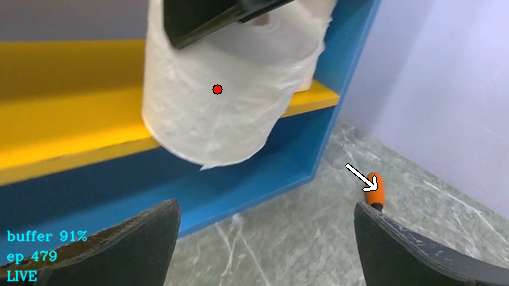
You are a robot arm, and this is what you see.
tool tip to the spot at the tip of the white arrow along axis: 19.6 centimetres
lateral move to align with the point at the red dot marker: 3.1 centimetres left
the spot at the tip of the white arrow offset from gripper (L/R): 14.7 centimetres right
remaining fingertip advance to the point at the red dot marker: 7.7 centimetres
